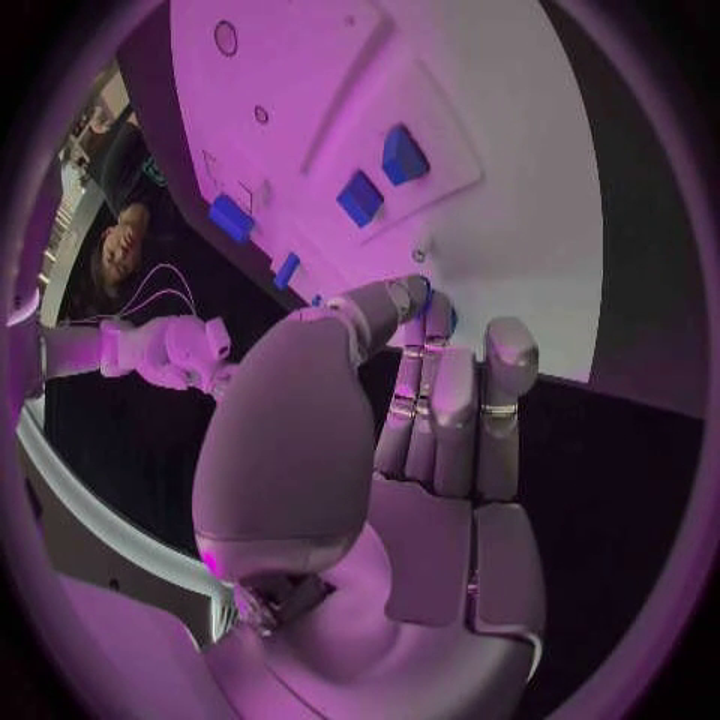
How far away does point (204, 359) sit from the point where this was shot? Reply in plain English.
That's 280 millimetres.
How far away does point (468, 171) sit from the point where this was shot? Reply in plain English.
That's 69 millimetres.
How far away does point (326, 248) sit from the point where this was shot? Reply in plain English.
That's 199 millimetres.
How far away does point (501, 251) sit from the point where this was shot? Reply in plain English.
That's 97 millimetres.
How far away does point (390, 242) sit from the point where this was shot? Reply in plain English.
That's 144 millimetres.
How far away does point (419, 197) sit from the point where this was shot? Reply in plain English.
That's 95 millimetres.
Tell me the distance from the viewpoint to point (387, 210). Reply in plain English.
Maybe 115 millimetres.
